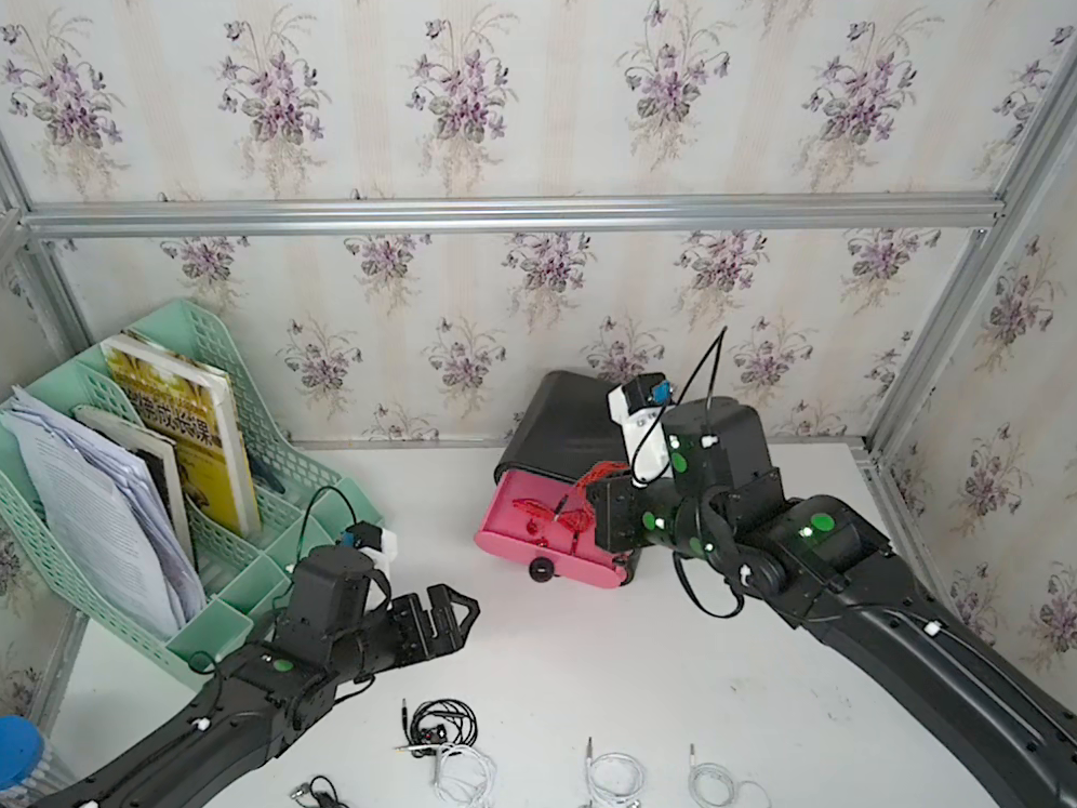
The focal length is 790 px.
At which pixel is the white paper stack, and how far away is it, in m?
(97, 494), 0.848 m
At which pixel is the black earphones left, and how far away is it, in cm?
(320, 792), 87.8 cm
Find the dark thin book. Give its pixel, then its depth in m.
(155, 451), 0.930 m
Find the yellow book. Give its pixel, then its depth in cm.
(190, 402), 93.3 cm
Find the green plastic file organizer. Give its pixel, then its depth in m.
(302, 522), 1.027 m
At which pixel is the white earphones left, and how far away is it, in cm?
(464, 777), 89.7 cm
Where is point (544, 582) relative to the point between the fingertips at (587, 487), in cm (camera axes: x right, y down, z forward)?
-2.9, 10.4, 15.1
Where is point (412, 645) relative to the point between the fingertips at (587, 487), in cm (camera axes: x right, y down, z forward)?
-16.8, 15.0, -1.9
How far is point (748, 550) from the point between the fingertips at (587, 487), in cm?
24.7
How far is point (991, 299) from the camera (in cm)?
102.3
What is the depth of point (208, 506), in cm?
106.8
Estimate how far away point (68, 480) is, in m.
0.864
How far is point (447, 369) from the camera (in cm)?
117.5
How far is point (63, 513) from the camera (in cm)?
93.6
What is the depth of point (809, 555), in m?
0.512
